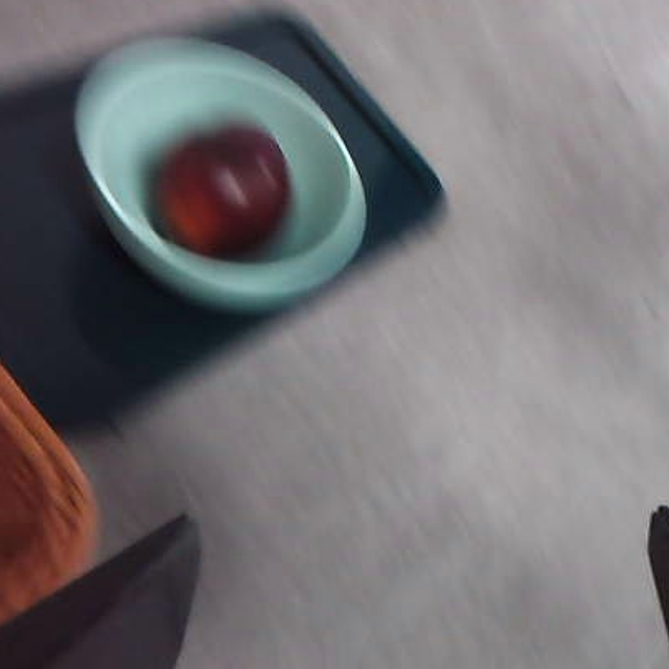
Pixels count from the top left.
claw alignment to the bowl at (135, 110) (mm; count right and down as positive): (-136, -53)
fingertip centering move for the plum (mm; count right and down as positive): (-94, -18)
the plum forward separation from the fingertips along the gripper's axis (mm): 241
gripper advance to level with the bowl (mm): 263
